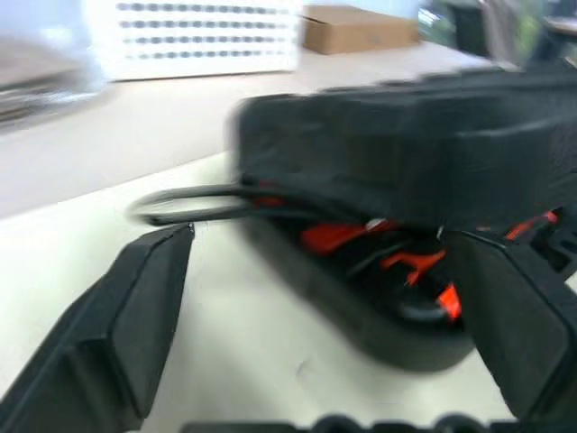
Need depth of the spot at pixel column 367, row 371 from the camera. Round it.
Roughly 5 inches
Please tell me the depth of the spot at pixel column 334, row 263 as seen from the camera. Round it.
Roughly 5 inches
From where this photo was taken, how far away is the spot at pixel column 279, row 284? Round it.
Roughly 6 inches
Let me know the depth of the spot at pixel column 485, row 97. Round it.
Roughly 3 inches
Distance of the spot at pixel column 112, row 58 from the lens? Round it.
Roughly 13 inches
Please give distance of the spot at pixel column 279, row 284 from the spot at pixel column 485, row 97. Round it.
Roughly 4 inches
